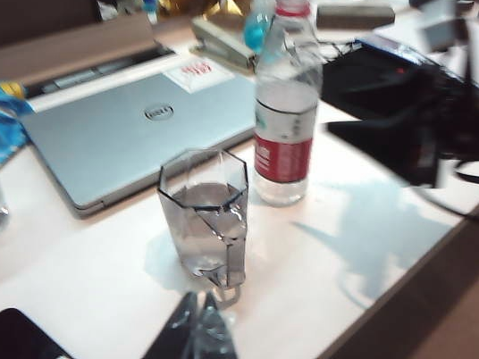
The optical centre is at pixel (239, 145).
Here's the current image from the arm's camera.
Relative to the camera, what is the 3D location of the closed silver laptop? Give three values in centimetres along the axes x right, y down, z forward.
(-14.0, -2.4, 54.5)
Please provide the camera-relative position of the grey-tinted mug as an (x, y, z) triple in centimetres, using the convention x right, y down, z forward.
(-2.5, 5.5, 31.6)
